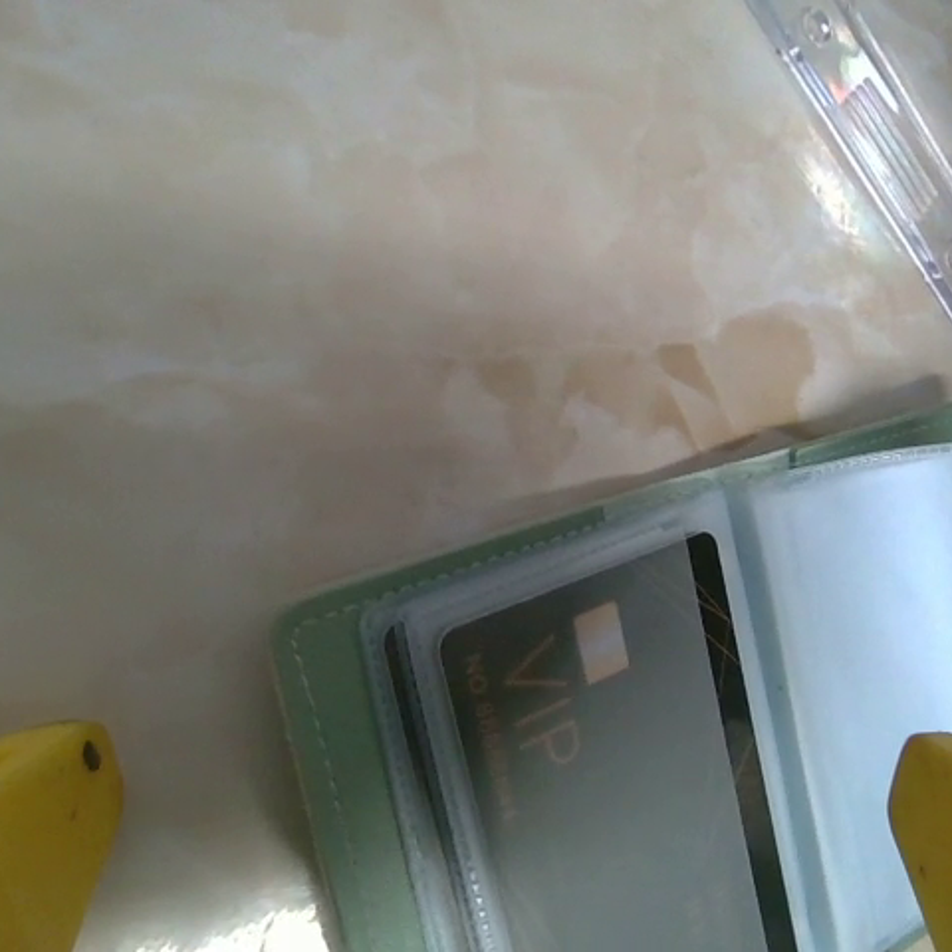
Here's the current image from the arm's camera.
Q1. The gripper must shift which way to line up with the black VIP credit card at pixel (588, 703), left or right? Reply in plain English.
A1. The lateral correction needed for the black VIP credit card at pixel (588, 703) is to the right.

